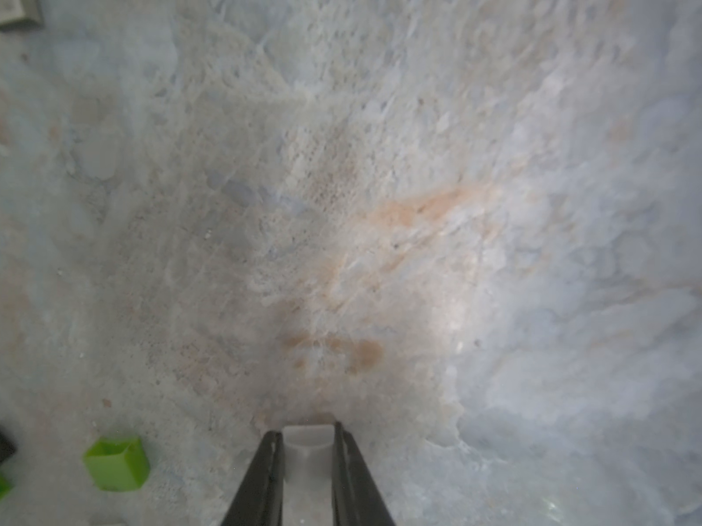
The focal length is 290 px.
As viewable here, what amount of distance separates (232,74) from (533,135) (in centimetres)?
7.1

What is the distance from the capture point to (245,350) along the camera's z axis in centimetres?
8.5

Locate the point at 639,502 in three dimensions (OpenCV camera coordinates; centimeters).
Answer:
(8.4, 6.7, 9.6)

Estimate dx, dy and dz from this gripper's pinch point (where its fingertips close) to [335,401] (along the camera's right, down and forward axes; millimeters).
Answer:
(8, -14, -3)

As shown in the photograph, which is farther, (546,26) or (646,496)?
(646,496)

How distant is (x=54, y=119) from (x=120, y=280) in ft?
0.143

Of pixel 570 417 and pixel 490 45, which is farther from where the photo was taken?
pixel 570 417

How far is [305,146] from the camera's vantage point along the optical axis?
0.242 ft

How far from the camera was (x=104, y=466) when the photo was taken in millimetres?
91

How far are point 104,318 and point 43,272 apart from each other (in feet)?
0.075

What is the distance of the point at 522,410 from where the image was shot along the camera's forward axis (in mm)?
89

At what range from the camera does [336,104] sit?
72mm

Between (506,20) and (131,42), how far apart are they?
0.086 metres

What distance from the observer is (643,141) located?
0.075 m

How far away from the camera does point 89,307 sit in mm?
82

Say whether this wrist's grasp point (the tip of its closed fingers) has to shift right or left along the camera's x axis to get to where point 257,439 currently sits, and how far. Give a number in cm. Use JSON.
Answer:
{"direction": "left", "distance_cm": 1.8}

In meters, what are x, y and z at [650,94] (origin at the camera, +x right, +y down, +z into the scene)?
(0.062, -0.033, 0.073)

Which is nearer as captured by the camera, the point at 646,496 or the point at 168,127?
the point at 168,127

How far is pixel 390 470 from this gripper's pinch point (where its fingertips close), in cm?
2.6

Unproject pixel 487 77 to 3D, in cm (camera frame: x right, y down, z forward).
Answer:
(2.9, -3.8, 7.1)

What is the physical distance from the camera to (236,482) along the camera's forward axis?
3.79 inches

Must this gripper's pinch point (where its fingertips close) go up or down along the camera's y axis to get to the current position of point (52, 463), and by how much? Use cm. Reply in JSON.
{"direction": "down", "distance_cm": 1.8}

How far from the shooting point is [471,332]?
3.32 inches

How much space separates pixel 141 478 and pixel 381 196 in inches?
4.83

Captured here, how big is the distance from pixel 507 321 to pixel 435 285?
0.021 meters
